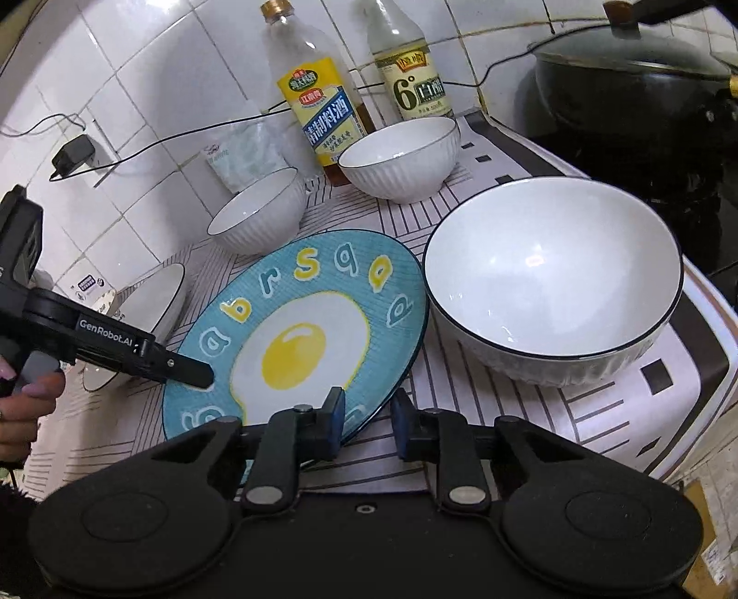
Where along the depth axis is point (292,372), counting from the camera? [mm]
Approximately 202 mm.
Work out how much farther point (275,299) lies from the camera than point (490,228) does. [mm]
Approximately 86 mm.
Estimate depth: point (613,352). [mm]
Approximately 88 mm.
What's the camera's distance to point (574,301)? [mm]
Approximately 153 mm.
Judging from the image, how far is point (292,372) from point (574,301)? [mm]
Approximately 164 mm.
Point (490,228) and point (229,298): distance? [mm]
Approximately 195 mm.
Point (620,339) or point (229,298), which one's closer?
Point (620,339).
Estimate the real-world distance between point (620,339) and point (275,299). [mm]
Approximately 226 mm.
